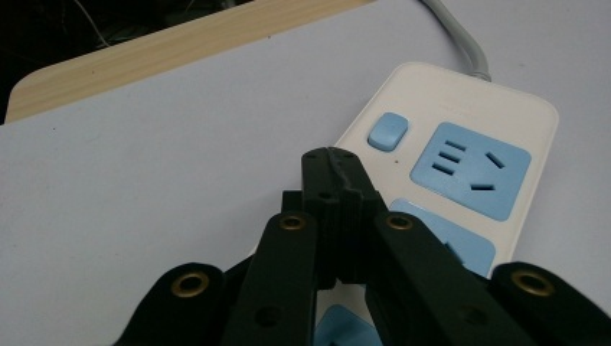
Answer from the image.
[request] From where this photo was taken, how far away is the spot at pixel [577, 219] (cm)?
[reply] 12.8 centimetres.
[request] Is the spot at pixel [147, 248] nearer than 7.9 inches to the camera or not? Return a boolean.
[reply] True
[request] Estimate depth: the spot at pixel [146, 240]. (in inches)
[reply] 5.6 inches.
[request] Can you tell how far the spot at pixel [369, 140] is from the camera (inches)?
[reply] 4.8 inches.
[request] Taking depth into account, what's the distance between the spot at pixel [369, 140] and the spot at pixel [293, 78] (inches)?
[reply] 3.6 inches.
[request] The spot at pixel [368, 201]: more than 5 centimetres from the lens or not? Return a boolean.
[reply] True
